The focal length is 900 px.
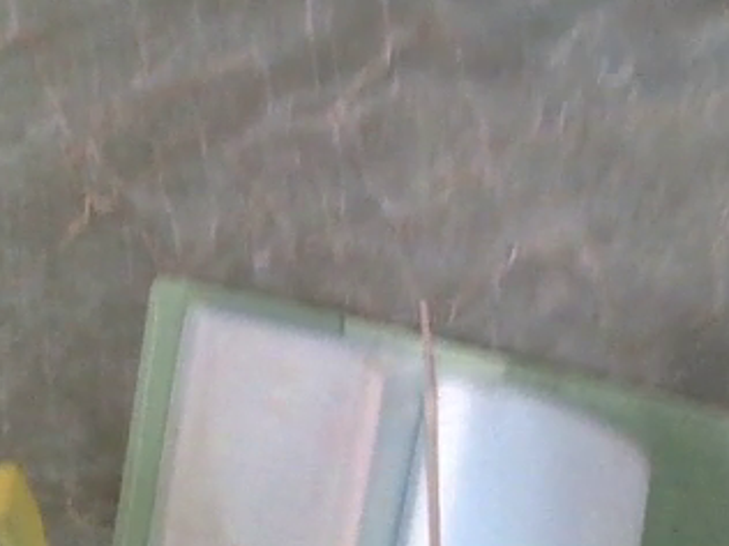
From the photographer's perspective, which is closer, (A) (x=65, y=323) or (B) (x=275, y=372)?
(B) (x=275, y=372)

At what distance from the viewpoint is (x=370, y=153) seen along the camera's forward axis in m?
0.216

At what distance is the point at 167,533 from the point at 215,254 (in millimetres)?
73

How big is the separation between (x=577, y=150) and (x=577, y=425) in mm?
56

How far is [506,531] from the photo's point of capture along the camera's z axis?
17.7 centimetres

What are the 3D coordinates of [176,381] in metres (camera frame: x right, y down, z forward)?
(-0.050, 0.029, 0.246)

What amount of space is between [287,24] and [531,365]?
107 millimetres

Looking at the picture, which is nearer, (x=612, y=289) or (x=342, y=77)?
(x=612, y=289)

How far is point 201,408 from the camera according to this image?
226 mm

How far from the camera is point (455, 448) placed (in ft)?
0.613

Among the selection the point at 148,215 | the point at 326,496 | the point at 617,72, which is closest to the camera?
the point at 617,72

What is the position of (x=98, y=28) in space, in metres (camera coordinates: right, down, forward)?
(-0.075, -0.069, 0.273)

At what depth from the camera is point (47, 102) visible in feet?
0.930

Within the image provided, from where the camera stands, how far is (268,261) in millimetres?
231

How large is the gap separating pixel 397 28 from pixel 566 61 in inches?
1.71

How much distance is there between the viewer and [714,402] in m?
0.166

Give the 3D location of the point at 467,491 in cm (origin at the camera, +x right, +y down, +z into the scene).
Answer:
(2.1, 4.5, 18.3)

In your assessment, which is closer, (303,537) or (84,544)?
(303,537)

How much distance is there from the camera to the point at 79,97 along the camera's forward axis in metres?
0.275

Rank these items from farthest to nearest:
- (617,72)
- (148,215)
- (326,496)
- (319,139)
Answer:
(148,215)
(319,139)
(326,496)
(617,72)

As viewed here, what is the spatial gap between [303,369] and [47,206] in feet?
0.377

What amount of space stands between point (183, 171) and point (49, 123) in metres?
0.058

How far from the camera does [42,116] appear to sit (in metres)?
0.284
